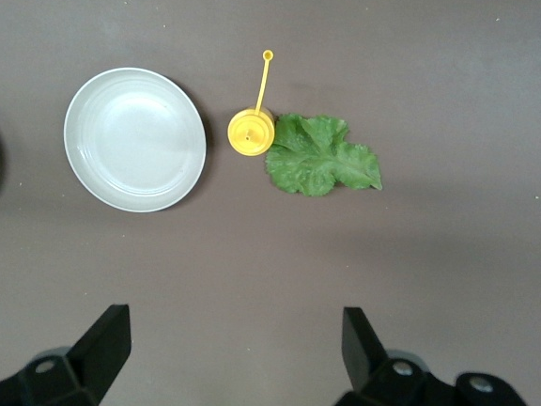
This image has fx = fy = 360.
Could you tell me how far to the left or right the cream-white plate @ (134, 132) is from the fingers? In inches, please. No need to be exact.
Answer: Maybe 7 inches left.
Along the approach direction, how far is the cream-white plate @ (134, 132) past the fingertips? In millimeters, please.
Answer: Roughly 362 millimeters.
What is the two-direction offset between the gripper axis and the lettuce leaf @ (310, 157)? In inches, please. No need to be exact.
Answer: The gripper should go 3 inches right and 2 inches up.
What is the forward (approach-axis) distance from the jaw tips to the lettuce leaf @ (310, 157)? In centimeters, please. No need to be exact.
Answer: It's 35 centimeters.
